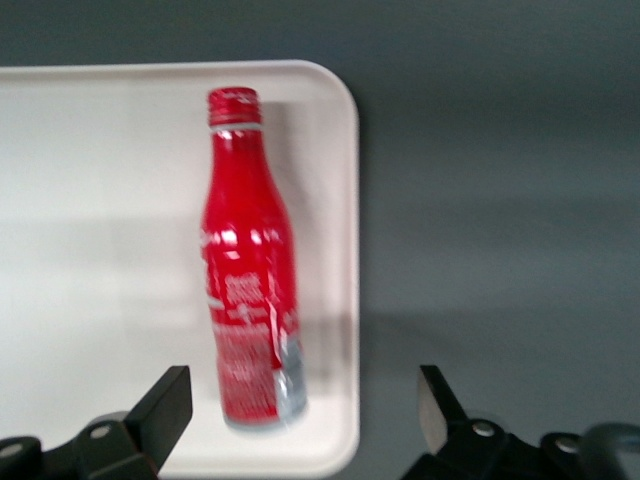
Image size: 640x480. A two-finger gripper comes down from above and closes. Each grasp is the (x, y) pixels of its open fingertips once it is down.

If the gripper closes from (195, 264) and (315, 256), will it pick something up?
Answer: Yes

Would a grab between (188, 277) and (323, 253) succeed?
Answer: Yes

